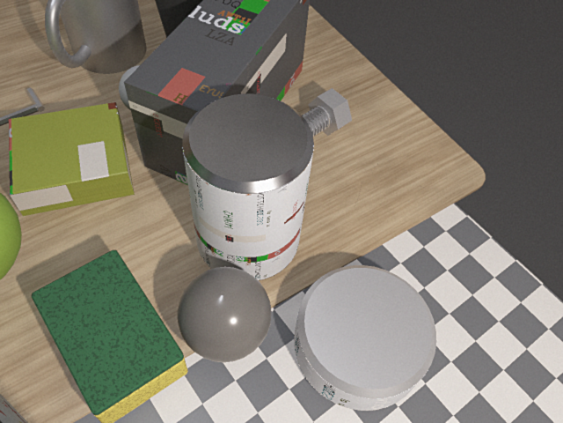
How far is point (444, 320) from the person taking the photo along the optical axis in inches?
14.29

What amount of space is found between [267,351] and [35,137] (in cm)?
23.2

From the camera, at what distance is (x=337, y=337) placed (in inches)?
12.40

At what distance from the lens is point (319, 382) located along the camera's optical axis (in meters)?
0.31

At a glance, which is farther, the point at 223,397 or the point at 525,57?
the point at 525,57

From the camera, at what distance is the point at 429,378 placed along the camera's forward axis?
1.114ft

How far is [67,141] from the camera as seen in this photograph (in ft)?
1.29

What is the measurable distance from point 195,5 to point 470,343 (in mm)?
332

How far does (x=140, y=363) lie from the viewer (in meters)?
0.30

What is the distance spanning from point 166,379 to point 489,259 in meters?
0.24

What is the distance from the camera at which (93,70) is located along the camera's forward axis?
47.5 centimetres

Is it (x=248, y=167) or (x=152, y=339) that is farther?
(x=152, y=339)

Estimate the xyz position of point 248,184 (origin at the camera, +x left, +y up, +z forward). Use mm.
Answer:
(17, 14, 279)

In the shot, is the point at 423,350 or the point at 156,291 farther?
the point at 156,291

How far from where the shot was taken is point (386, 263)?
0.39m

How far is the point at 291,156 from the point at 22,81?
0.30m

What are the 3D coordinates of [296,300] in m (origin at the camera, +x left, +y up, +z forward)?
(-0.010, -0.061, 0.365)
